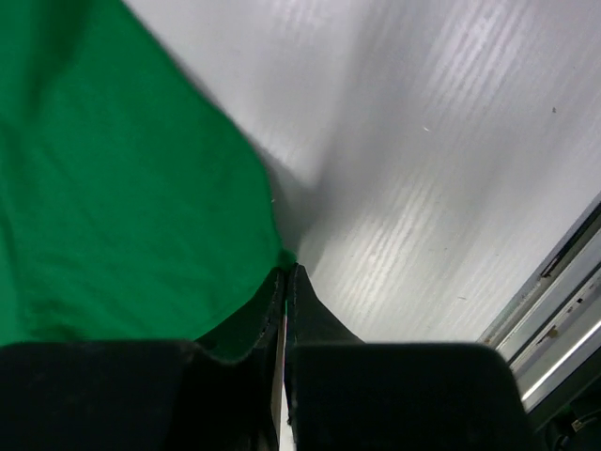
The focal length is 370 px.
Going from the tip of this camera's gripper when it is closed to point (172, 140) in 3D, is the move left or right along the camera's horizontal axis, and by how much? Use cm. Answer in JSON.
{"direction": "left", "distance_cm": 4.7}

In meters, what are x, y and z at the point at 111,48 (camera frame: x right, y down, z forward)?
(-0.070, -0.066, 0.135)

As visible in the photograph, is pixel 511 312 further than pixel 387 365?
Yes

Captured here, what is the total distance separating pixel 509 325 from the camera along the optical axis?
0.592 feet

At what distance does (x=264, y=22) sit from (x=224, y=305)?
5.10 inches

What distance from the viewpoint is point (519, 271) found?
15.4 cm

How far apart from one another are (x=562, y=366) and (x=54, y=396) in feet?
0.724

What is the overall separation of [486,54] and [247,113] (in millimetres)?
84

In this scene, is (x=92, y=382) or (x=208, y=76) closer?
(x=92, y=382)

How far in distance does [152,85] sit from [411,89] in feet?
0.312

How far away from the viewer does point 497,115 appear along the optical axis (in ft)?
0.421

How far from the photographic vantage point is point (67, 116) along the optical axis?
15.1cm

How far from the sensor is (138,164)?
6.17 inches

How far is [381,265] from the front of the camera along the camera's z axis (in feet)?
0.531

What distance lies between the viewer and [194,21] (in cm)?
12.7

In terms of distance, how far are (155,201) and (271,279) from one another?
7.3cm

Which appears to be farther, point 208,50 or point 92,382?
point 208,50

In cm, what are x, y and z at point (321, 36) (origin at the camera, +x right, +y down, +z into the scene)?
(0.6, -6.5, 12.4)

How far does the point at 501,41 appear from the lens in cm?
11.8

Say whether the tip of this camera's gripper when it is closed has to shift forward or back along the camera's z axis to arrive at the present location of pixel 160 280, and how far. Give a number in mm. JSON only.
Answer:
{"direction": "forward", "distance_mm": 40}

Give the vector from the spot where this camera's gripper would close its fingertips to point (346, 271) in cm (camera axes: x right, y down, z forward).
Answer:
(2.5, 0.0, 1.7)

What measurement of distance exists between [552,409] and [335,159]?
0.167 metres

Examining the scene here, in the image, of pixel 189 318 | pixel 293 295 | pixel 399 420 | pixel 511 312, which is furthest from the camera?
pixel 189 318

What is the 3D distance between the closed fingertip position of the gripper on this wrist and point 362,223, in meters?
0.037

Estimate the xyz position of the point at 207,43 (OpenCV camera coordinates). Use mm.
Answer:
(-34, -65, 130)

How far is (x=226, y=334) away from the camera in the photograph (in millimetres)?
82

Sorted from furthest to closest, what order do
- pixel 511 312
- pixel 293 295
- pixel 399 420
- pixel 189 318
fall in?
pixel 189 318, pixel 511 312, pixel 293 295, pixel 399 420
